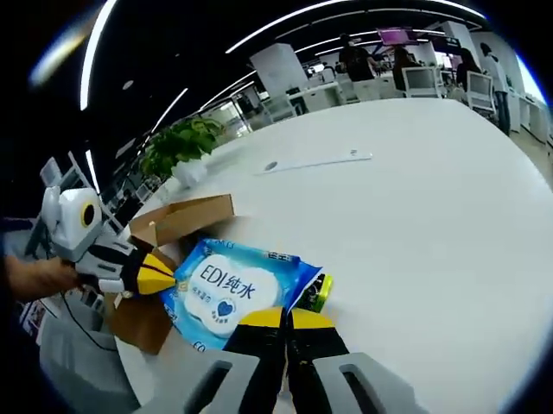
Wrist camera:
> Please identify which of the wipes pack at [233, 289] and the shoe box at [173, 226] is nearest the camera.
The wipes pack.
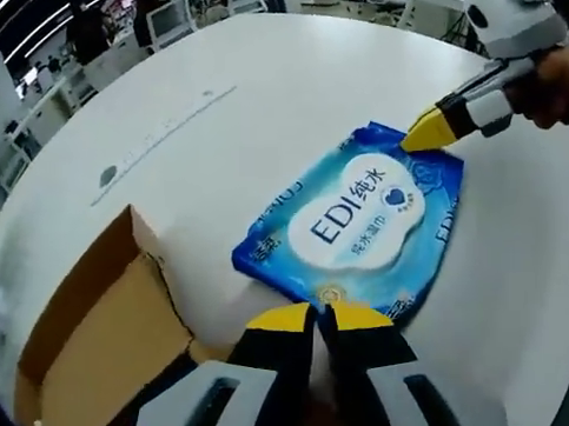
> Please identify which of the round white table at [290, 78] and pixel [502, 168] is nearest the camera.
Pixel [502, 168].
